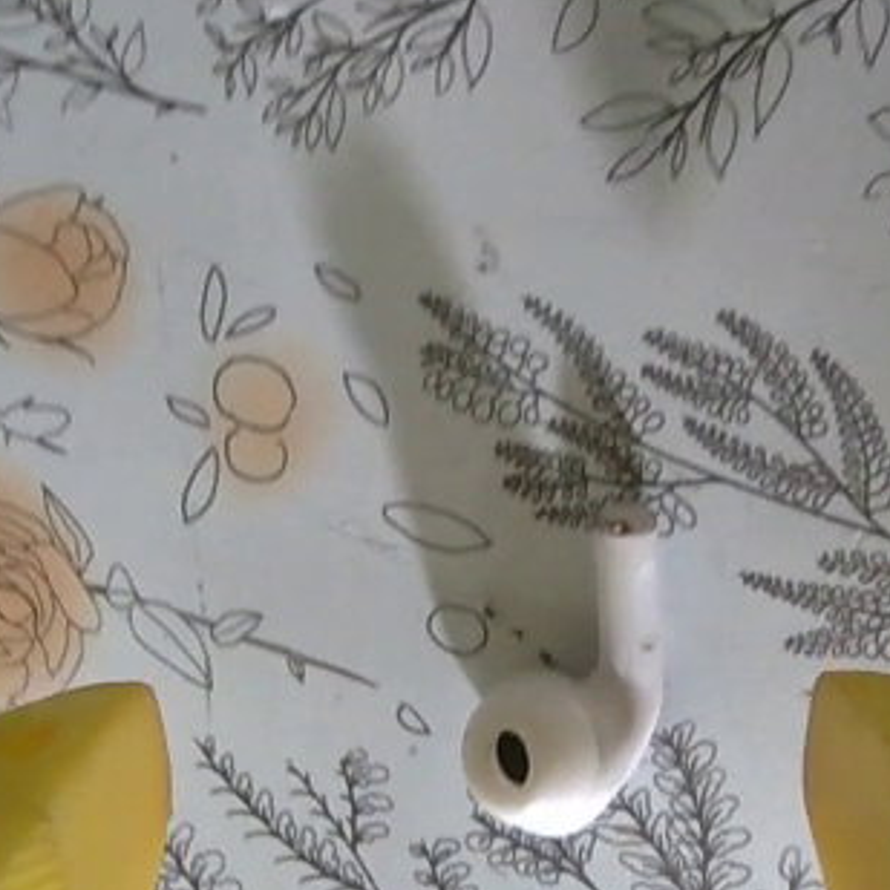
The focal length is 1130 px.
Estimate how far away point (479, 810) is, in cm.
12.0
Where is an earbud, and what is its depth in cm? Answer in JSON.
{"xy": [554, 741], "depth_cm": 11.0}
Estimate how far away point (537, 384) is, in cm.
11.2
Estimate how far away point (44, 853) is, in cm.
7.0
